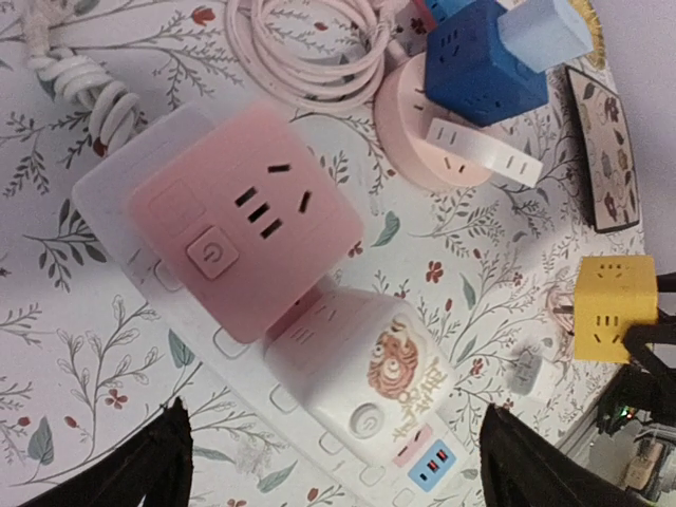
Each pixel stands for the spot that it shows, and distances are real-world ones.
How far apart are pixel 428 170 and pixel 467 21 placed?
0.327 feet

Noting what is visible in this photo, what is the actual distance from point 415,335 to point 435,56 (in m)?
0.179

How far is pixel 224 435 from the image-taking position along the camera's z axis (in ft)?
0.608

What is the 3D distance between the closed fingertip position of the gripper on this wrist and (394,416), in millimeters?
45

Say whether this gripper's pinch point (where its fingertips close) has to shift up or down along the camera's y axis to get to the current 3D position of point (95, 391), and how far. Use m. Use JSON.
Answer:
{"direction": "down", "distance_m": 0.025}

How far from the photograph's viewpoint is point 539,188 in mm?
317

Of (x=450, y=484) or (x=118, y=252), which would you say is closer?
(x=118, y=252)

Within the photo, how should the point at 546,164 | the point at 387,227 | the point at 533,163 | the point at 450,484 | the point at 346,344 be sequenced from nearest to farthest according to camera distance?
the point at 346,344 → the point at 533,163 → the point at 387,227 → the point at 450,484 → the point at 546,164

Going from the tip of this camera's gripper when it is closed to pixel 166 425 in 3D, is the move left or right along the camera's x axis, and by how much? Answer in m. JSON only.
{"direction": "left", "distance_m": 0.044}

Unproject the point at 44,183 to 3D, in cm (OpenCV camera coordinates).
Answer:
(-15.3, -3.5, 14.5)

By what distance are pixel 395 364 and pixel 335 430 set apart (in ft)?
0.110

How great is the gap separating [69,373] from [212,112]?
16.6cm

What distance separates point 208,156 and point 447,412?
0.258 m

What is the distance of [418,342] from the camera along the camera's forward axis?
0.135 m

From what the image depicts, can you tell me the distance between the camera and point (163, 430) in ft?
0.255

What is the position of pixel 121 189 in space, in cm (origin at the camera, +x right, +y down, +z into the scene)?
(-9.4, -2.6, 13.9)

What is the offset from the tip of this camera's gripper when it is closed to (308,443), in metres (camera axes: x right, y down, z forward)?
(-0.014, 0.054, 0.083)

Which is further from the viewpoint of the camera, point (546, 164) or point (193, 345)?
point (546, 164)

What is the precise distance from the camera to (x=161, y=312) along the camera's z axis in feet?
0.482

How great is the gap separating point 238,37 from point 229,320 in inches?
6.68

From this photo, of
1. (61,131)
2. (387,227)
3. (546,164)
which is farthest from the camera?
(546,164)

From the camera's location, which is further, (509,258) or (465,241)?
(509,258)

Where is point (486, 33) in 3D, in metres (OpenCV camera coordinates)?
(0.085, -0.121, 0.166)

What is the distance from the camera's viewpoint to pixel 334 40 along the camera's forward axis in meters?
0.220

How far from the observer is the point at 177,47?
0.575 ft

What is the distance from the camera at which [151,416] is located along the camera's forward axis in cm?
16.8

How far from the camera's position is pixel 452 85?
0.195 meters
